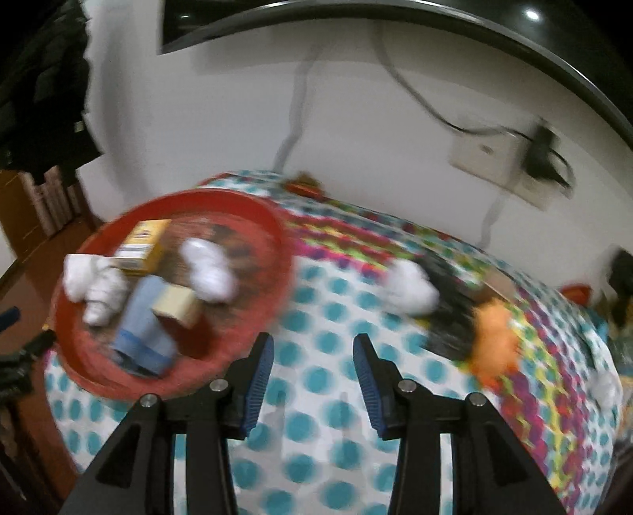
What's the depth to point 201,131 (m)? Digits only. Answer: 0.444
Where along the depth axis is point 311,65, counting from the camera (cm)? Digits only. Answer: 27.1
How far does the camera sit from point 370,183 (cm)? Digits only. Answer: 36.6
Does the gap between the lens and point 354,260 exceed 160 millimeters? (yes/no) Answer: Yes
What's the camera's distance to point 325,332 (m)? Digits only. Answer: 0.222
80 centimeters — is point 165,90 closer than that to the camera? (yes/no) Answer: Yes
